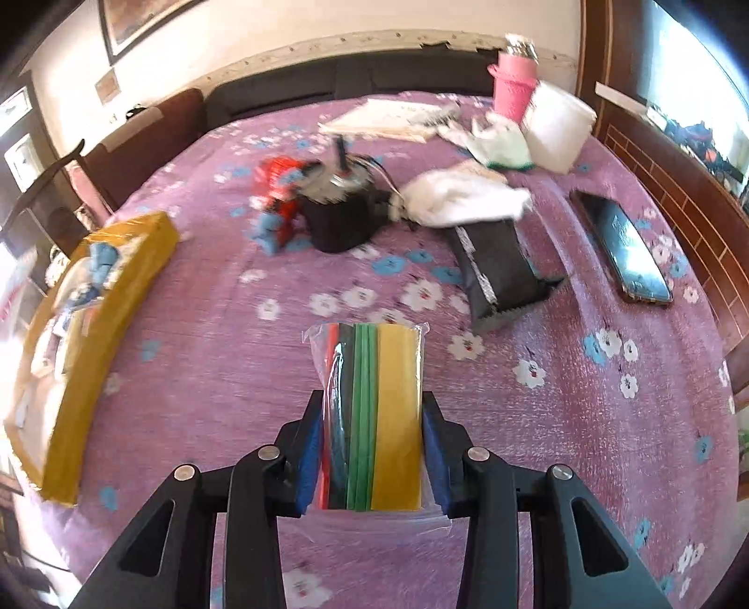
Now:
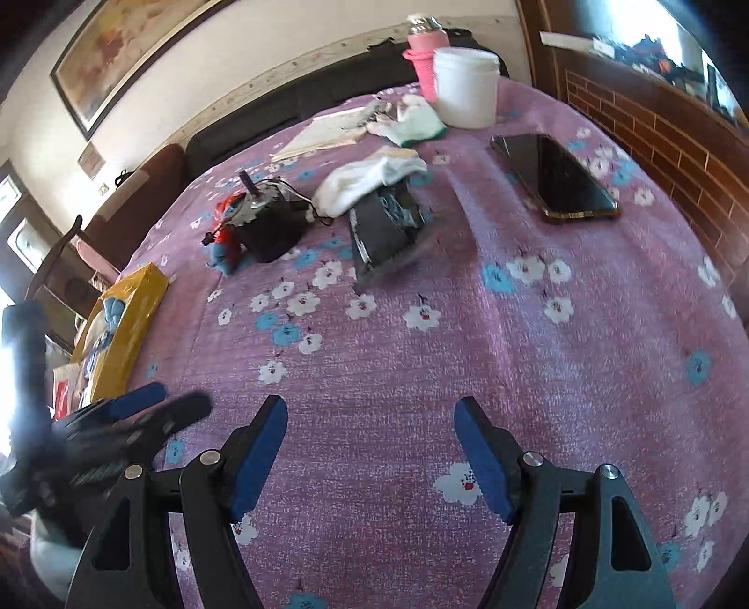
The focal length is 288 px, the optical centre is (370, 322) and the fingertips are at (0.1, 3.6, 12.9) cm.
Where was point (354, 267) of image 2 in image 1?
[462, 299]
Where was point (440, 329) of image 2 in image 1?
[545, 389]
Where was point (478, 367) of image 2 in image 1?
[573, 432]
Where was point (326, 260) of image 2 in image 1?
[418, 276]
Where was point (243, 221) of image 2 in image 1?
[323, 197]
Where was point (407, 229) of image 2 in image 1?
[547, 283]
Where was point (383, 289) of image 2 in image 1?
[491, 332]
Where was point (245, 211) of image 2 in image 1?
[324, 186]
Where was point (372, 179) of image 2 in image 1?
[504, 207]
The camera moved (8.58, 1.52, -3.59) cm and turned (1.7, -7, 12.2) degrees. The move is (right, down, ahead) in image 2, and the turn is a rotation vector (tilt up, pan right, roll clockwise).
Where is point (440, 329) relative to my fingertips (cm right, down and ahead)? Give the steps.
Match in image 1: (545, 389)
Lens distortion: too large to triangulate
Estimated depth ≈ 16.5 cm
Right of the camera = (x − centre x) × depth ÷ focal length = (440 − 370) × 16.5 ÷ 288 = 4.0 cm
Down from the camera = (y − centre y) × depth ÷ focal length = (329 − 322) × 16.5 ÷ 288 = 0.4 cm
Offset = (right, down, depth) − fingertips = (4.0, 0.4, 16.5) − (0.1, 3.6, 12.9) = (3.9, -3.2, 3.6) cm
Between the fingers? no
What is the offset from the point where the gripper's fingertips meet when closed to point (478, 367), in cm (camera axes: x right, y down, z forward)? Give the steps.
Match in image 1: (573, 432)
Lens distortion: too large to triangulate
Estimated depth ≈ 14.5 cm
Right of the camera ≈ 5.8 cm
Down from the camera ≈ 2.4 cm
Offset = (right, down, depth) − fingertips = (5.8, 2.4, 14.5) − (0.1, 3.6, 12.9) = (5.7, -1.2, 1.6) cm
Between the fingers? no
